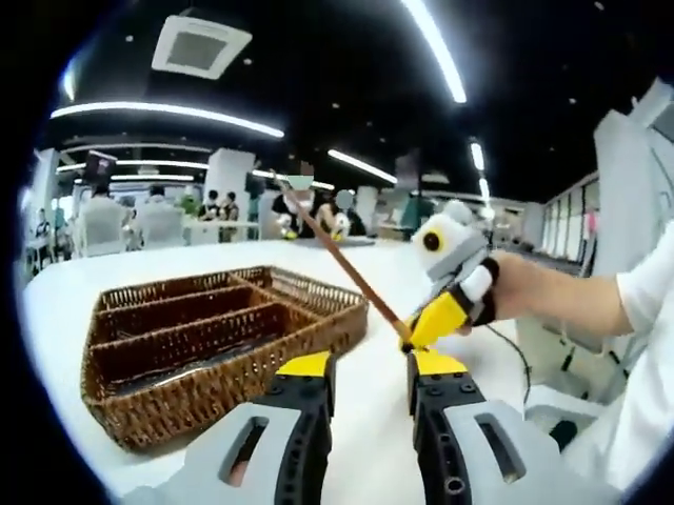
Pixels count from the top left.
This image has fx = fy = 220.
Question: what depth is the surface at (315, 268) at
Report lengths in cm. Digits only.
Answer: 63.1

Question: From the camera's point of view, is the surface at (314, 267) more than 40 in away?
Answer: no

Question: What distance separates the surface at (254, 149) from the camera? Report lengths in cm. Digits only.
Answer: 358.4

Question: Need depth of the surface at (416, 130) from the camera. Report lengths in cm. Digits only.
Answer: 312.4

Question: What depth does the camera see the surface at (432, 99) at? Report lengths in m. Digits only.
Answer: 2.250

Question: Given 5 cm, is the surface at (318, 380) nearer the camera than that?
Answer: no

